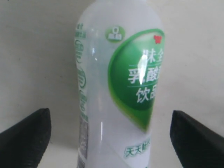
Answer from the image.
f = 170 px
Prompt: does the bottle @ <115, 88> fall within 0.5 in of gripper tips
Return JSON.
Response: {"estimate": false}

